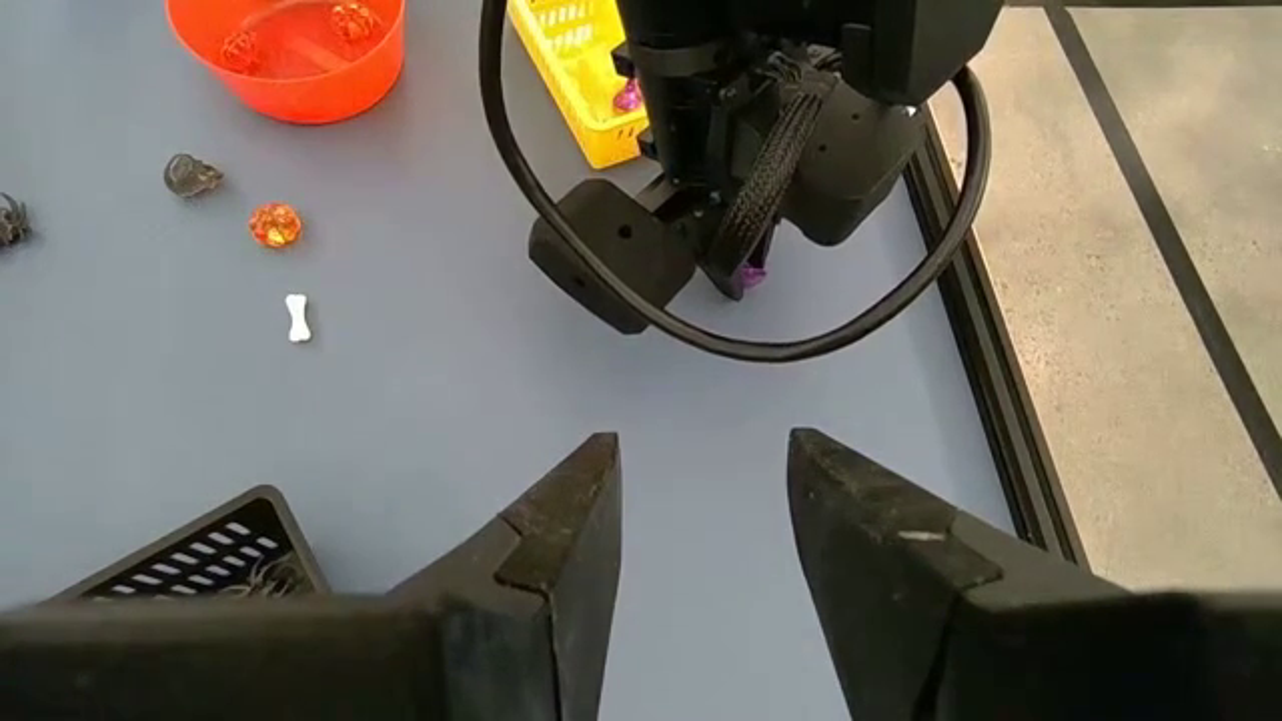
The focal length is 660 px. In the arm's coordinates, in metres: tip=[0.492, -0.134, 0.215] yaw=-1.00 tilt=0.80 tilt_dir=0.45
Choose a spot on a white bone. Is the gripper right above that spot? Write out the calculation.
White bone: pixel (295, 301)
Where the gripper would land: (604, 590)
Gap right in the picture ~ -0.159 m
Gap up in the picture ~ 0.134 m
Picture right, in the arm's axes = (cos(yaw), sin(yaw)) = (cos(-1.00), sin(-1.00)) = (0.540, -0.841)
Picture up, in the arm's axes = (-sin(yaw), cos(yaw)) = (0.841, 0.540)
Move = gap right * picture right + gap up * picture up = -0.159 * (0.540, -0.841) + 0.134 * (0.841, 0.540) = (0.027, 0.206) m
Goal = tip + move = (0.492, -0.134) + (0.027, 0.206) = (0.519, 0.072) m
Distance to move = sqrt(0.027**2 + 0.206**2) = 0.208 m
Lined up (within 0.02 m)? 0.208 >= 0.02, so no
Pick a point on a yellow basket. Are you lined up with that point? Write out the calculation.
Yellow basket: pixel (585, 41)
Where the gripper would land: (604, 590)
Gap right in the picture ~ -0.019 m
Gap up in the picture ~ 0.318 m
Picture right, in the arm's axes = (cos(yaw), sin(yaw)) = (cos(-1.00), sin(-1.00)) = (0.540, -0.841)
Picture up, in the arm's axes = (-sin(yaw), cos(yaw)) = (0.841, 0.540)
Move = gap right * picture right + gap up * picture up = -0.019 * (0.540, -0.841) + 0.318 * (0.841, 0.540) = (0.257, 0.188) m
Goal = tip + move = (0.492, -0.134) + (0.257, 0.188) = (0.749, 0.054) m
Distance to move = sqrt(0.257**2 + 0.188**2) = 0.318 m
Lined up (within 0.02 m)? 0.318 >= 0.02, so no
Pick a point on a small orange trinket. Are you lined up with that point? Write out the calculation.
Small orange trinket: pixel (273, 221)
Where the gripper would land: (604, 590)
Gap right in the picture ~ -0.176 m
Gap up in the picture ~ 0.176 m
Picture right, in the arm's axes = (cos(yaw), sin(yaw)) = (cos(-1.00), sin(-1.00)) = (0.540, -0.841)
Picture up, in the arm's axes = (-sin(yaw), cos(yaw)) = (0.841, 0.540)
Move = gap right * picture right + gap up * picture up = -0.176 * (0.540, -0.841) + 0.176 * (0.841, 0.540) = (0.053, 0.243) m
Goal = tip + move = (0.492, -0.134) + (0.053, 0.243) = (0.545, 0.109) m
Distance to move = sqrt(0.053**2 + 0.243**2) = 0.249 m
Lined up (within 0.02 m)? 0.249 >= 0.02, so no
